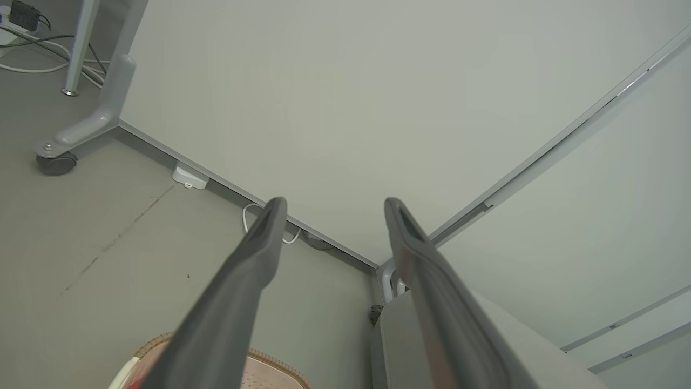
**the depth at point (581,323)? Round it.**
125 cm.

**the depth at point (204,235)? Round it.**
70 cm.

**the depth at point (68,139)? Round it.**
55 cm.

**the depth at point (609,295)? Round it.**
113 cm.

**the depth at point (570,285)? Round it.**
108 cm.

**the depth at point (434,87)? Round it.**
65 cm.

